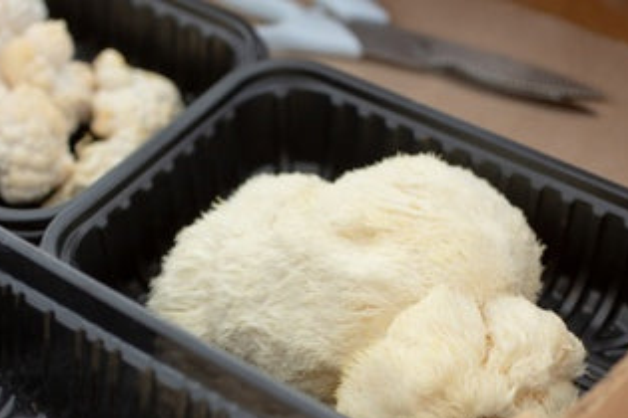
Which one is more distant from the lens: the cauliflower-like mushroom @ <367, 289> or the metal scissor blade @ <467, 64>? metal scissor blade
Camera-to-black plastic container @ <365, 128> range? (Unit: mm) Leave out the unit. 604
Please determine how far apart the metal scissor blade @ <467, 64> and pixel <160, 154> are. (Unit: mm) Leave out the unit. 131
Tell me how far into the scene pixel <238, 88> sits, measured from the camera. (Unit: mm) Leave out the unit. 608
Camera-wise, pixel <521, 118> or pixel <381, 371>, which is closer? pixel <381, 371>
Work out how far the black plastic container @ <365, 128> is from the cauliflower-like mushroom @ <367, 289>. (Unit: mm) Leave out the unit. 109
